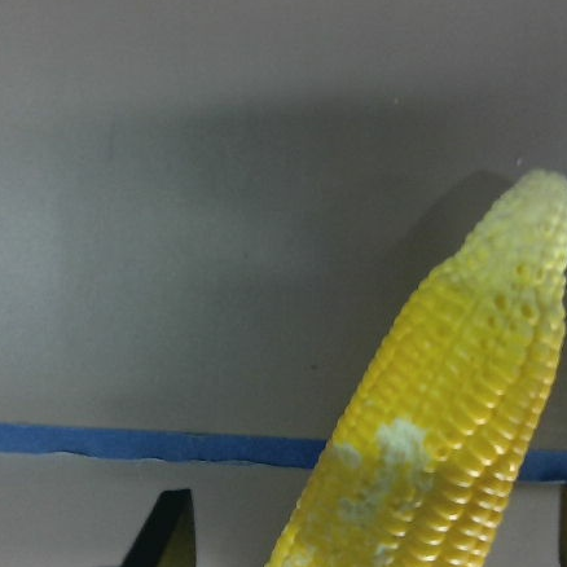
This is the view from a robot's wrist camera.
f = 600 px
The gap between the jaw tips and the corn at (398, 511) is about 20 mm.
